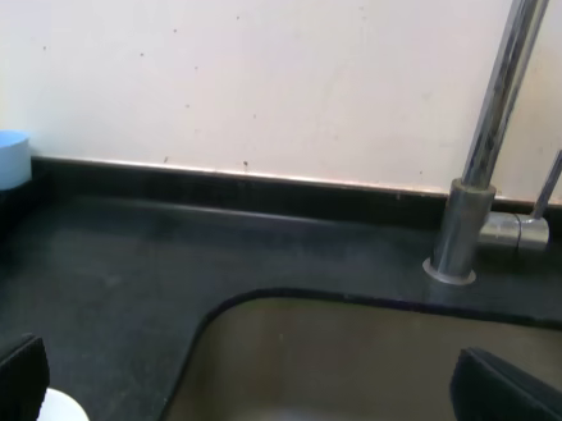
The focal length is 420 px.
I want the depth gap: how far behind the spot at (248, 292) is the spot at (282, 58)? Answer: ~64 millimetres
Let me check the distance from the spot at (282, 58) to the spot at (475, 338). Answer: ~331 millimetres
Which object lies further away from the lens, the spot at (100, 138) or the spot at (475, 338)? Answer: the spot at (100, 138)
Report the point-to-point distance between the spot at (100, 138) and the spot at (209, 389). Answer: ~333 millimetres
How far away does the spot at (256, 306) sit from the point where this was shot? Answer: ~380 millimetres
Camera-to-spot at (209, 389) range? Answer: ~333 millimetres
